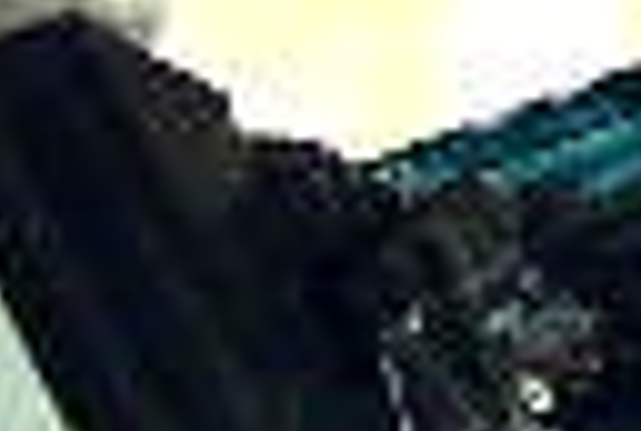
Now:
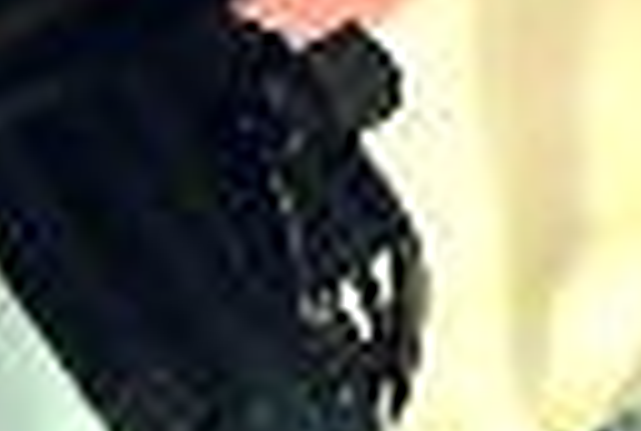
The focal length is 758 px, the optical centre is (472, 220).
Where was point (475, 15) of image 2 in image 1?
out of view
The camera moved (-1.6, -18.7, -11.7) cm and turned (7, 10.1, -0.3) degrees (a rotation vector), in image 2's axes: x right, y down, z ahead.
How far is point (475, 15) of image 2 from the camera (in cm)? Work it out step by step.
In image 1: out of view, so can't triangulate
Depth by eye: about 27.6 cm
